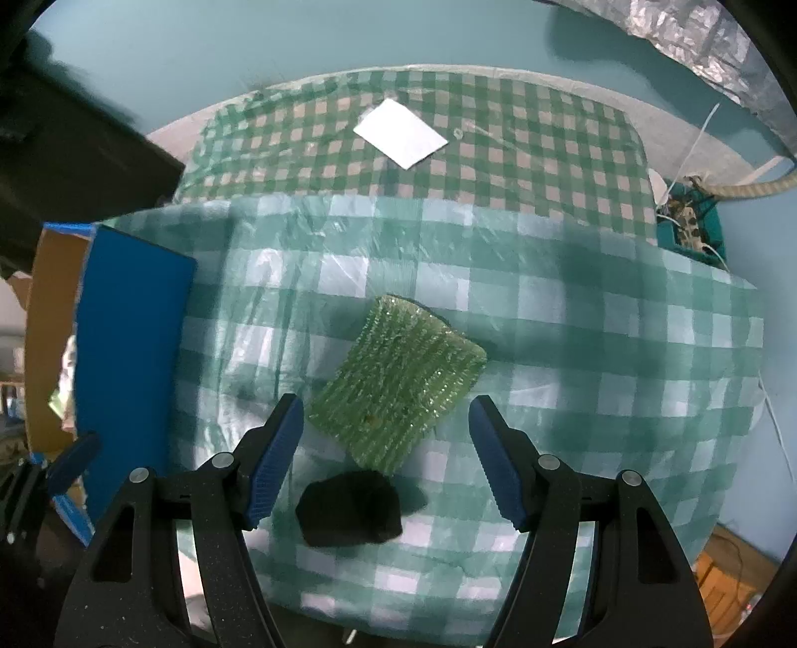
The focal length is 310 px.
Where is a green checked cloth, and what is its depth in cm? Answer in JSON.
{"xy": [623, 349], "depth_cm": 17.4}
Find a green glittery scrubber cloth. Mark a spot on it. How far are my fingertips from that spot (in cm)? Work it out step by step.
Where the fingertips would meet: at (388, 407), depth ≈ 12.9 cm
Green glittery scrubber cloth: at (408, 368), depth ≈ 18.9 cm
Forward = object depth − fingertip depth = 18.9 − 12.9 = 6.0 cm
Right of the fingertips ≈ 1.3 cm
Down from the fingertips ≈ -0.9 cm
Straight-line distance = √(forward² + right² + down²) = √(6.0² + 1.3² + (-0.9)²) = 6.2 cm
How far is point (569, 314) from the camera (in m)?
0.185
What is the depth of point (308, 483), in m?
0.206
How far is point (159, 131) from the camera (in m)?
0.678
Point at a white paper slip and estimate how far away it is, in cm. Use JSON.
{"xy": [391, 127], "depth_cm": 56.0}
